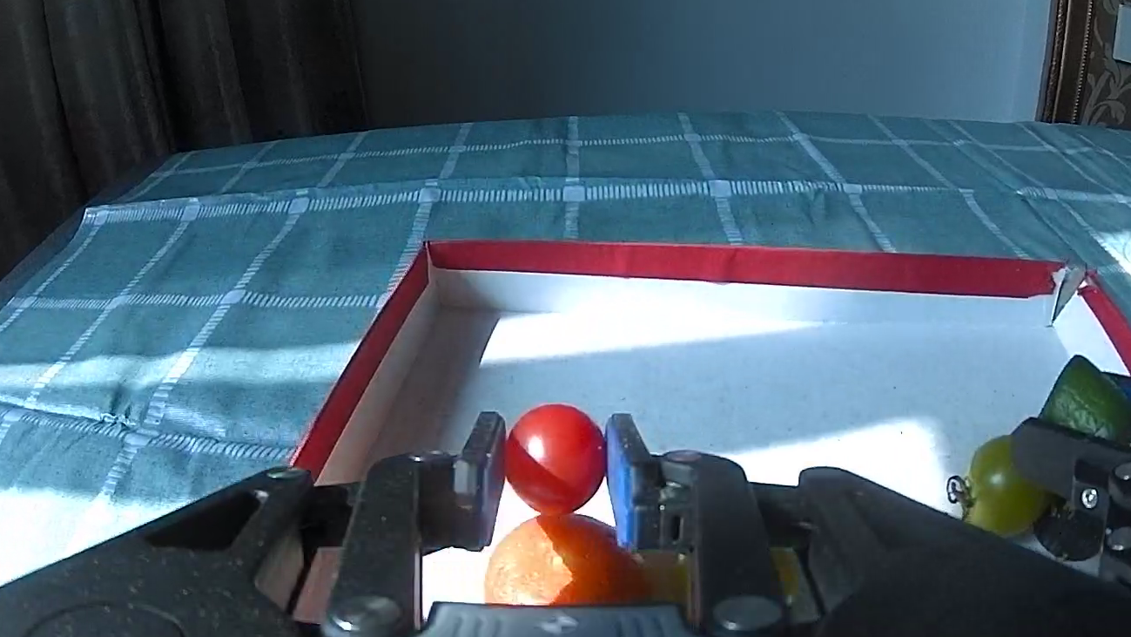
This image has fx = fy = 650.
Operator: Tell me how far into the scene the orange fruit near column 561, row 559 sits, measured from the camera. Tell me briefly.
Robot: The distance from the camera to the orange fruit near column 561, row 559 is 5.9 inches.
